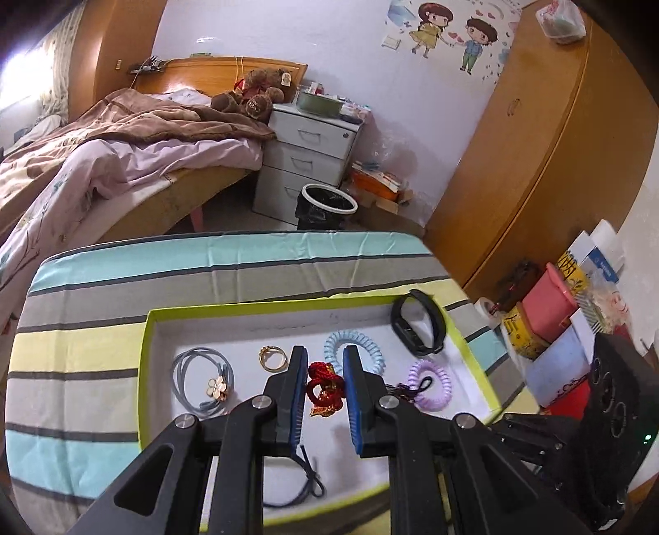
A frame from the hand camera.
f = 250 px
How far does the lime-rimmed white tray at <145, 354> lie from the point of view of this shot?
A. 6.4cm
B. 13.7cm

B. 13.7cm

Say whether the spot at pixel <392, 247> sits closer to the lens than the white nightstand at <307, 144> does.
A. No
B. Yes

B. Yes

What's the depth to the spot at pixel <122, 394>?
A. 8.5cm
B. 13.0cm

B. 13.0cm

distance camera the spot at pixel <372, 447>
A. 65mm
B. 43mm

A. 65mm

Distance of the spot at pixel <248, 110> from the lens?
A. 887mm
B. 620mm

A. 887mm

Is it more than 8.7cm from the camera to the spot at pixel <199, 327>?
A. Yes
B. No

A. Yes

